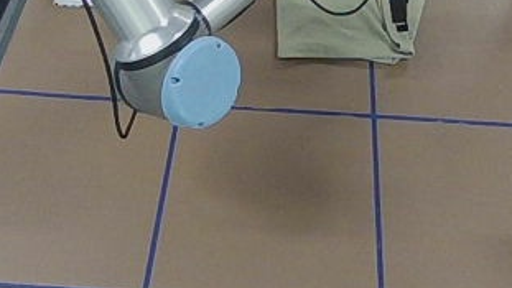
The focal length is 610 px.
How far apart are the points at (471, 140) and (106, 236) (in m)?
0.72
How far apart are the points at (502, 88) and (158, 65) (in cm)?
84.1
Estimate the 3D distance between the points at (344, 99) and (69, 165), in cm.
56.6
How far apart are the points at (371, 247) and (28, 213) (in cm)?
62.4
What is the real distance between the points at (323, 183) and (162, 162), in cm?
31.2
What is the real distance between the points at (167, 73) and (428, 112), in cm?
69.4
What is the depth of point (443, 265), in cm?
105.7
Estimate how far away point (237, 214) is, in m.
1.11
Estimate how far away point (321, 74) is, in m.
1.30
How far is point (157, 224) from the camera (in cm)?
109.9
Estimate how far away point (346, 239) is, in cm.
108.3
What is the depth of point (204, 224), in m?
1.10
